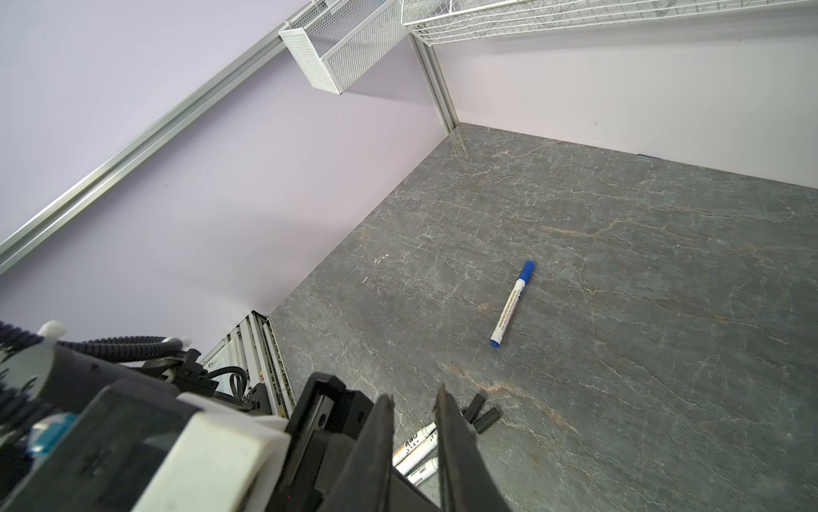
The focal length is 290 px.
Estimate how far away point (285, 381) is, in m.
0.557
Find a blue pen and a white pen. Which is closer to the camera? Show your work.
Blue pen: at (524, 278), depth ≈ 44.2 cm
White pen: at (421, 434), depth ≈ 38.1 cm
Comparison: 38.1 < 44.2
Answer: white pen
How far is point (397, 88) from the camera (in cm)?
71.1
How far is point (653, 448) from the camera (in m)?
0.287
